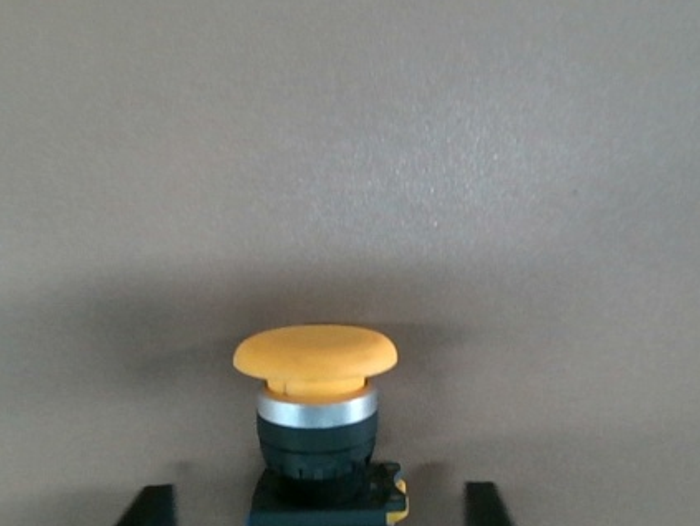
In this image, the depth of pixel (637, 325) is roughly 172 mm.
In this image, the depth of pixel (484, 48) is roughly 170 mm.
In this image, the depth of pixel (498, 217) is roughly 172 mm.
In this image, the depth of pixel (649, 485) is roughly 174 mm.
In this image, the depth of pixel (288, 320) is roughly 174 mm.
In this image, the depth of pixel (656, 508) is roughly 174 mm.
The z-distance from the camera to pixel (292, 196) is 172 mm.
